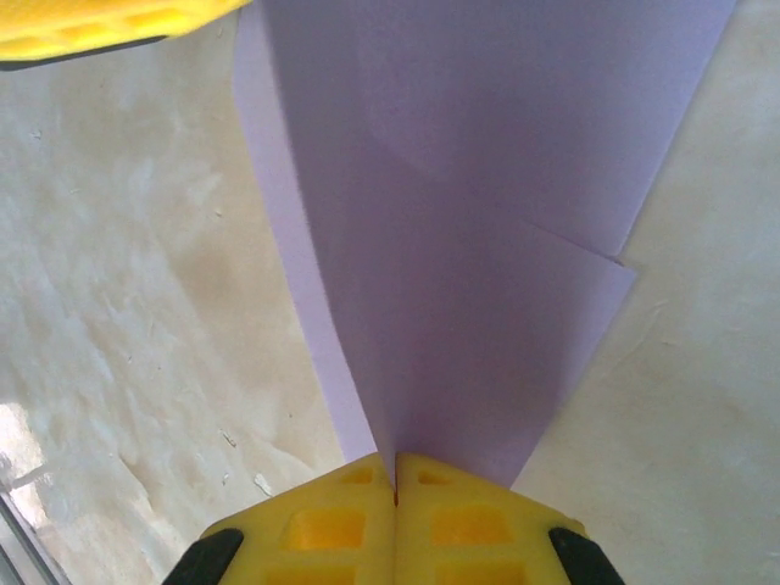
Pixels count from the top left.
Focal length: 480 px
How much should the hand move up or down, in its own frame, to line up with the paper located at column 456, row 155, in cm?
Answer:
It's 5.8cm up.
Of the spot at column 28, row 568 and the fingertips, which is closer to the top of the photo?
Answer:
The fingertips are nearer the top of the photo than the spot at column 28, row 568.
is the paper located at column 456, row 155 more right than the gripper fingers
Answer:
yes
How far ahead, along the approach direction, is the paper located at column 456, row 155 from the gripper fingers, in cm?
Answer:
2.1cm in the pointing direction.
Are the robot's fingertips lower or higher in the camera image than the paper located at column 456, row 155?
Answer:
In the camera image, the robot's fingertips appear lower than the paper located at column 456, row 155.
